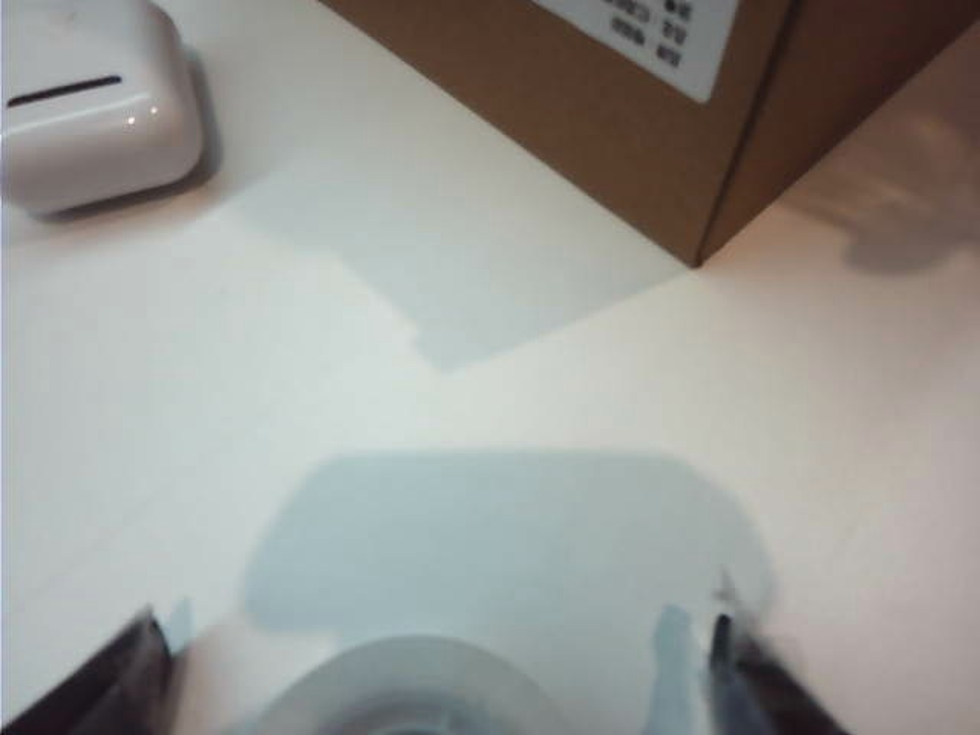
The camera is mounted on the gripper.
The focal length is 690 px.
How far into the scene is the bar near <66, 91>, counting from the camera?
12.8 centimeters
What's the planar correction from the current tool axis to the bar near <66, 91>?
Left: 7.2 centimeters, up: 6.2 centimeters
